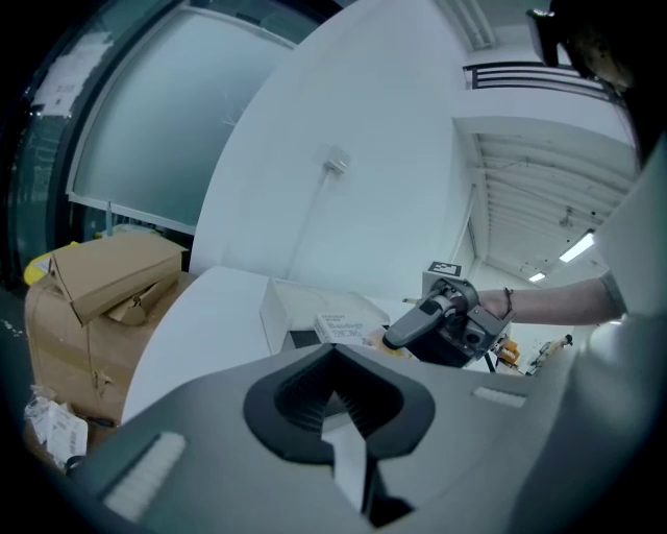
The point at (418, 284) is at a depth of 1365 mm.
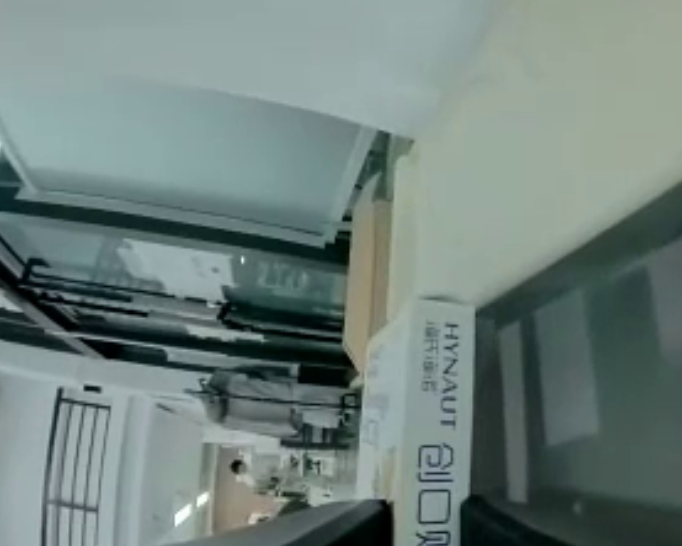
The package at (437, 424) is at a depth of 98 mm.
